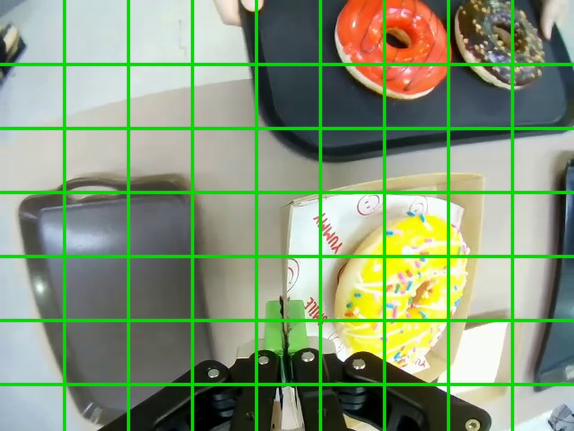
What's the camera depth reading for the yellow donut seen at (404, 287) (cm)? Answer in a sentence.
The image puts the yellow donut seen at (404, 287) at a depth of 15.5 cm.

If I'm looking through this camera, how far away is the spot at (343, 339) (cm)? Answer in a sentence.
Relative to the camera, the spot at (343, 339) sits at a depth of 16.3 cm.

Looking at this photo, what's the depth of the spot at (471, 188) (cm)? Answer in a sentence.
The depth of the spot at (471, 188) is 17.8 cm.

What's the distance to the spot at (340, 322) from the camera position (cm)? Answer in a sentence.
The distance between the lens and the spot at (340, 322) is 15.8 cm.

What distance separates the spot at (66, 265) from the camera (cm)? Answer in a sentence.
The distance from the camera to the spot at (66, 265) is 38.3 cm.

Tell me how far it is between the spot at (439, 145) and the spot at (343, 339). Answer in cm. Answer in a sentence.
Measured point to point, the spot at (439, 145) and the spot at (343, 339) are 27.4 cm apart.

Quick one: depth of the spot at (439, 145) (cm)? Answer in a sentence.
The range from the camera to the spot at (439, 145) is 34.0 cm.

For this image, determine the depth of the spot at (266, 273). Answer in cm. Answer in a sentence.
The image puts the spot at (266, 273) at a depth of 37.4 cm.

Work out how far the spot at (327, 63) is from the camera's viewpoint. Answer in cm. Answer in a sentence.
The range from the camera to the spot at (327, 63) is 32.9 cm.

